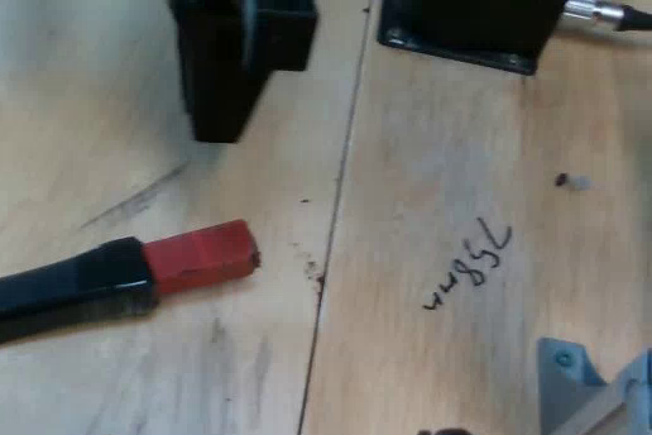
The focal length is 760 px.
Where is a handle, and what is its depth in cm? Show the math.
Position in the image: (105, 282)
Endpoints: (54, 263), (71, 324)
Size in the image = sqrt((71 - 54)^2 + (324 - 263)^2) = 63 px
Physical size ≈ 2.6 cm
Depth = focal length * physical size / size in the image = 760 * 2.6 / 63 = 31.4 cm
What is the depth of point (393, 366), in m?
0.337
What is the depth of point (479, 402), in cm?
33.2
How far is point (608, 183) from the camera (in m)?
0.410
